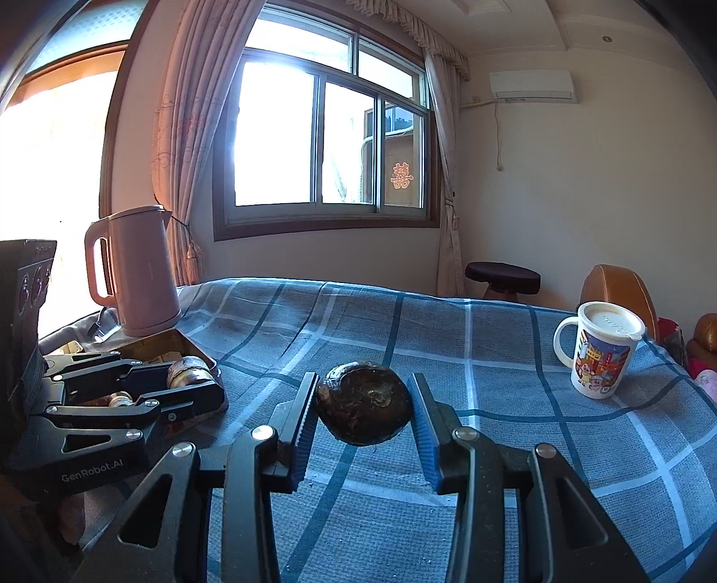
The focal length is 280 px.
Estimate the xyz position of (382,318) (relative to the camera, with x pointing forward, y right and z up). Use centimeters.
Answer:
(40.1, 3.0, -1.4)

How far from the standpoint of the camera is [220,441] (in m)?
0.199

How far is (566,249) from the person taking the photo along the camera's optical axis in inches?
69.65

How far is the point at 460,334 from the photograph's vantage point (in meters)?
0.363

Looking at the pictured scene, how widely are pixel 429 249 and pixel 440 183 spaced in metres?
0.602

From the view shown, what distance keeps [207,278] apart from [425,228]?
1707mm

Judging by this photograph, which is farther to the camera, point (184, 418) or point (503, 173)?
point (503, 173)

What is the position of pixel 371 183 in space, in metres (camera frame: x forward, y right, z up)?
(1.804, 0.068, 0.888)

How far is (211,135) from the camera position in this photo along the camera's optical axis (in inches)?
33.28

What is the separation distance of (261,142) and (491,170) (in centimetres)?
195.0

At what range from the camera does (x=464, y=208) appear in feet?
7.729

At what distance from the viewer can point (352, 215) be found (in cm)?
169.5

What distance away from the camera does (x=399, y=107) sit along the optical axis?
68.47 inches

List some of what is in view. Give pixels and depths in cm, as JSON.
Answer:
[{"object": "dark brown rounded fruit", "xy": [364, 408], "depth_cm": 9.9}]

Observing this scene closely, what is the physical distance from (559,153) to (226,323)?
2545 millimetres

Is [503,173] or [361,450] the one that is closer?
[361,450]

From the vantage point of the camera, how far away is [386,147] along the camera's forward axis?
1751 millimetres

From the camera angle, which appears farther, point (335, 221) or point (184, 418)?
point (335, 221)
